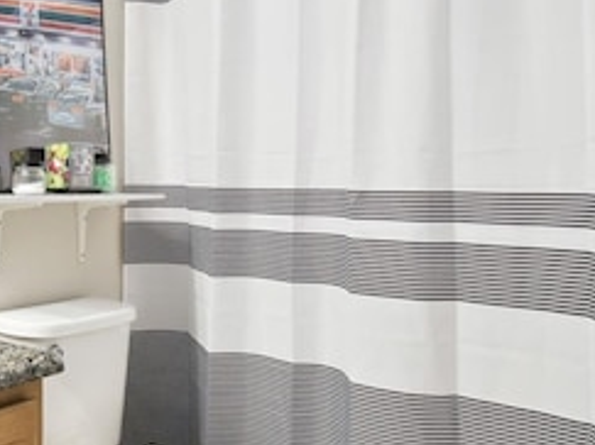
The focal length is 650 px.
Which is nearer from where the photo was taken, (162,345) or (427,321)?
(427,321)

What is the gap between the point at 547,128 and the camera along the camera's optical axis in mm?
1517

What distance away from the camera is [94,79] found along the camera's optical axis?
5.81ft

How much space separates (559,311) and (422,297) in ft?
0.82

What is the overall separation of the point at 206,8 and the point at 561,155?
962mm

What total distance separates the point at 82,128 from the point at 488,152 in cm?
100

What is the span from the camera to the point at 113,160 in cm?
189

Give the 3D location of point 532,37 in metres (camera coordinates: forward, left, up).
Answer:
(1.52, -0.45, 0.38)

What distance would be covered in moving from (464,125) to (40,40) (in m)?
1.04

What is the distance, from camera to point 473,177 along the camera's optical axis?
1.57m

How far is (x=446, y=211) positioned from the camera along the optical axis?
1.59 metres

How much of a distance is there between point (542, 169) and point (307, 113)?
0.53 meters

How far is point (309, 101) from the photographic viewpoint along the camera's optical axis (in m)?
1.74

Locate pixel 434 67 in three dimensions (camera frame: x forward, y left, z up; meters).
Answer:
(1.58, -0.28, 0.35)

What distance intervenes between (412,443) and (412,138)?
0.69 meters

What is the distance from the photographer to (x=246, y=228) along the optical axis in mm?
1809

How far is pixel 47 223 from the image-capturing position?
1651 millimetres

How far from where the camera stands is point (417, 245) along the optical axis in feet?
5.21

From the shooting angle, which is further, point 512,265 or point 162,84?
point 162,84

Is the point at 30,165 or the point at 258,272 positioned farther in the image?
the point at 258,272

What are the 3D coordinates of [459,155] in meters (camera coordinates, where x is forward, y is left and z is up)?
(1.58, -0.33, 0.15)
